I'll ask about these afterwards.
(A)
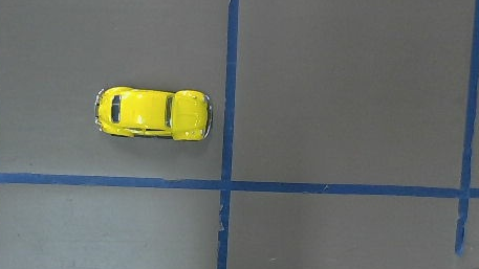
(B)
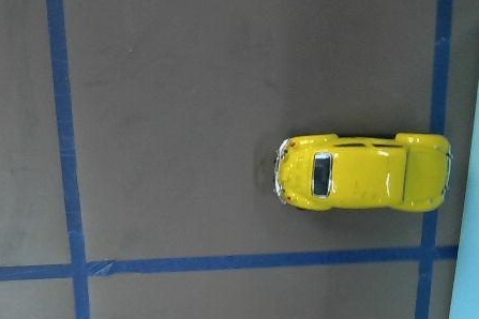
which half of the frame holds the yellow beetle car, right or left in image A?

left

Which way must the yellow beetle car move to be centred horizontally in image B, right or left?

left

